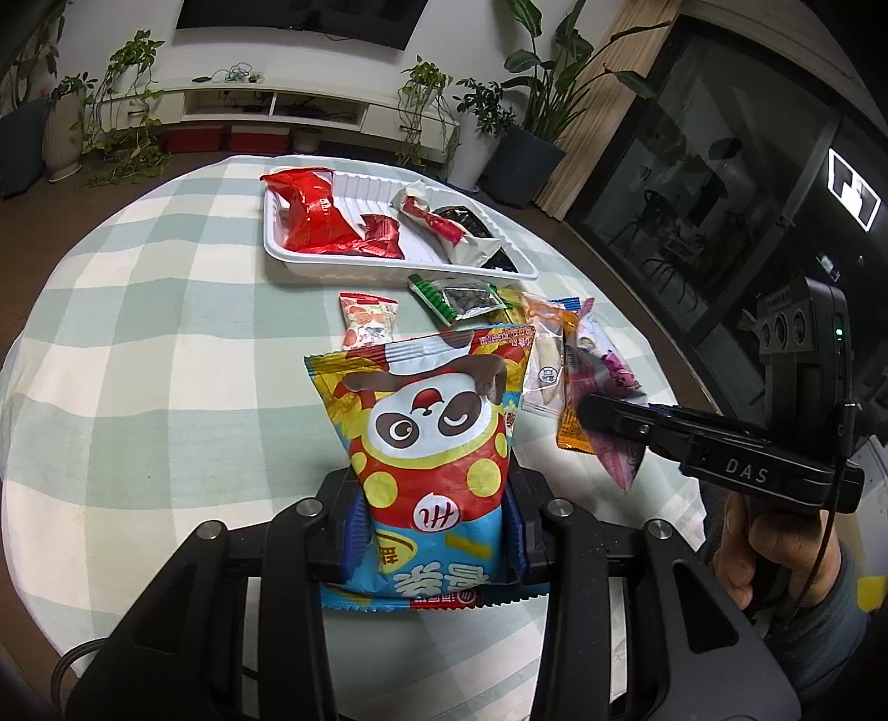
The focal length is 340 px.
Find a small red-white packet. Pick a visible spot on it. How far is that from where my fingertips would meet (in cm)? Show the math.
Where the fingertips would meet: at (433, 445), depth ≈ 13.1 cm
Small red-white packet: at (369, 322), depth ≈ 25.9 cm
Forward = object depth - fingertip depth = 25.9 - 13.1 = 12.8 cm
Right of the fingertips ≈ -4.9 cm
Down from the fingertips ≈ -6.0 cm
Distance = √(forward² + right² + down²) = √(12.8² + (-4.9)² + (-6.0)²) = 15.0 cm
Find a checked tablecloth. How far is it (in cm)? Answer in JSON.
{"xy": [139, 344], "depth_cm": 17.2}
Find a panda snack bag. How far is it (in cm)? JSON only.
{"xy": [428, 433], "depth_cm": 9.5}
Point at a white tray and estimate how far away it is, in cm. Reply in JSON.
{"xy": [333, 269], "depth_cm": 28.3}
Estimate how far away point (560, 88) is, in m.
1.68
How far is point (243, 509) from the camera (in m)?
0.14
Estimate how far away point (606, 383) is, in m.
0.17
